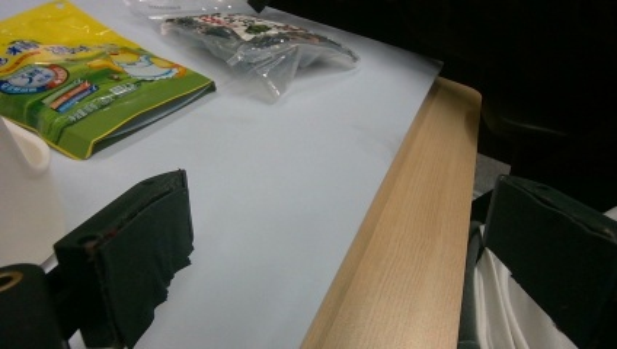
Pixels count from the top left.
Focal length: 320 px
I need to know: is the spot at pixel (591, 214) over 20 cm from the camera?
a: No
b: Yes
a
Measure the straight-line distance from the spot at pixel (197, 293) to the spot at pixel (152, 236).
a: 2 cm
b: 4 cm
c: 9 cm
c
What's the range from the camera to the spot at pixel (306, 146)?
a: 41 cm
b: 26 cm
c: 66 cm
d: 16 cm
b
